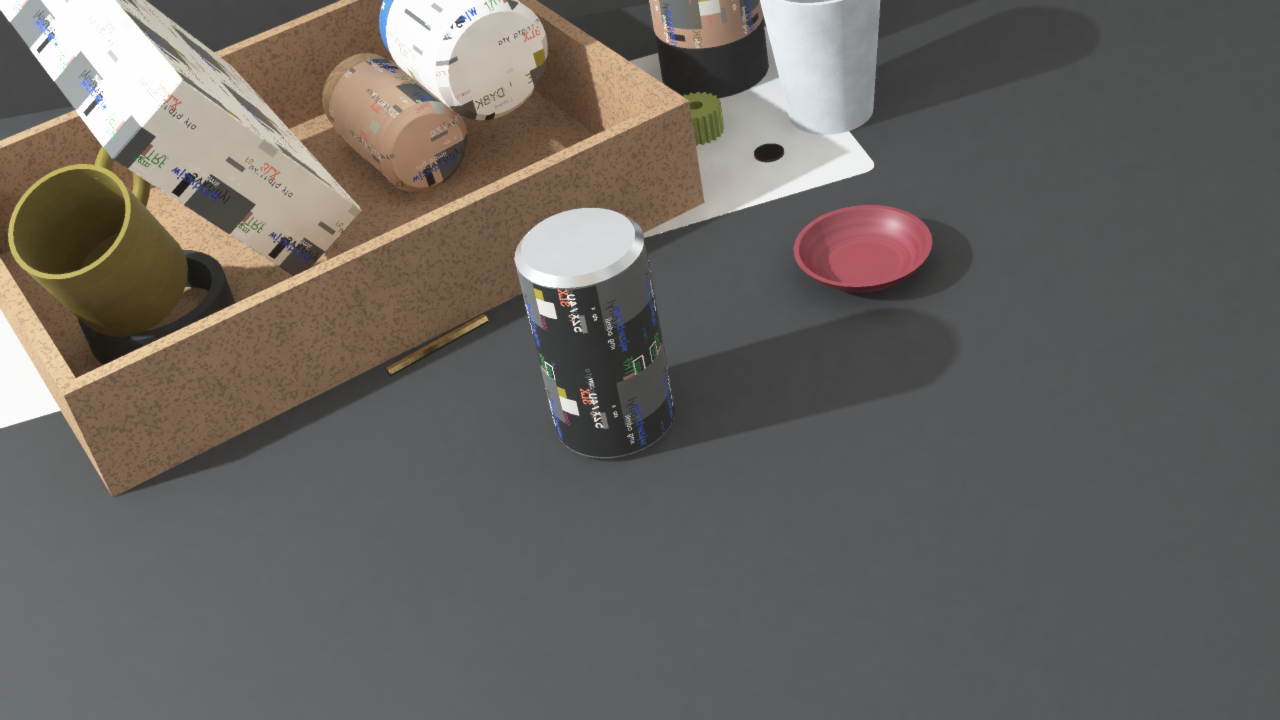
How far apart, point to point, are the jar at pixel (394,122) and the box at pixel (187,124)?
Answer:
19 centimetres
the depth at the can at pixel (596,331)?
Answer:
84 centimetres
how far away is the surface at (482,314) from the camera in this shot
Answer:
101 centimetres
